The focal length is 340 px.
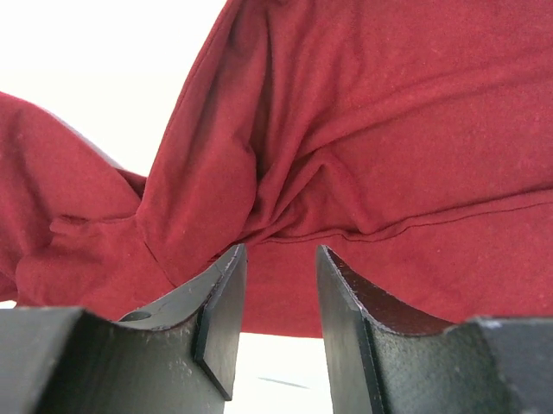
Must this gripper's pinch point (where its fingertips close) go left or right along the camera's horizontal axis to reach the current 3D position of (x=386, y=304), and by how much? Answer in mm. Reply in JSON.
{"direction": "right", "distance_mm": 27}

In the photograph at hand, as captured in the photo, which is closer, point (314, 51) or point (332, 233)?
point (314, 51)

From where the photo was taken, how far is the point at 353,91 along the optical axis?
0.211 meters

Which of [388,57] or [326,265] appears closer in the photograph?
[326,265]

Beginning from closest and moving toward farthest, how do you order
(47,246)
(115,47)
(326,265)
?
1. (326,265)
2. (115,47)
3. (47,246)

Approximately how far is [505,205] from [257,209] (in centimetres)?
16.4

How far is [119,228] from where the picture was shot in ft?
0.786

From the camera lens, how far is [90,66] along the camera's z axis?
227 millimetres

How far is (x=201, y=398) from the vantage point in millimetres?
74

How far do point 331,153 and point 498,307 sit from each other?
0.171 m

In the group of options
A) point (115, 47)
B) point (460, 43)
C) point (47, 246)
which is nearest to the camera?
point (460, 43)

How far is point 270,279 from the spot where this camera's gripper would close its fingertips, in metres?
0.120

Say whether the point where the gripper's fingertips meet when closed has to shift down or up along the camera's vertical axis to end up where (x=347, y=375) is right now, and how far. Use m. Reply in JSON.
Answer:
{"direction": "down", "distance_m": 0.020}

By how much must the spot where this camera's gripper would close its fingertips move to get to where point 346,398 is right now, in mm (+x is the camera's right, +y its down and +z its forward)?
(16, 27, -68)

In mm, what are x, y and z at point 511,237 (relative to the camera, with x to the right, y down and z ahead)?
(157, 17, 230)

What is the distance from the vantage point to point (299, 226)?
24.5 centimetres

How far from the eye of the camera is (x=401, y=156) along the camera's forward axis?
222 mm

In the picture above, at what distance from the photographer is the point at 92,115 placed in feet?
0.783

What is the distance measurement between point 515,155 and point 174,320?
9.03 inches

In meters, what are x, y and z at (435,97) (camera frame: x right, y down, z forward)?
(0.092, -0.069, 0.204)

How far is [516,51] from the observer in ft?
0.631

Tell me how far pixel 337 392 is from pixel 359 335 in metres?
0.036

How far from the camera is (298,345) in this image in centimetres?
28.9

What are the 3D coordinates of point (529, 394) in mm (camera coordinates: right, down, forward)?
(21, 16, 29)

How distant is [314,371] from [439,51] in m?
0.262

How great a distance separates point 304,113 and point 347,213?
0.073 m

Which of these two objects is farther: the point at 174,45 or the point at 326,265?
the point at 174,45
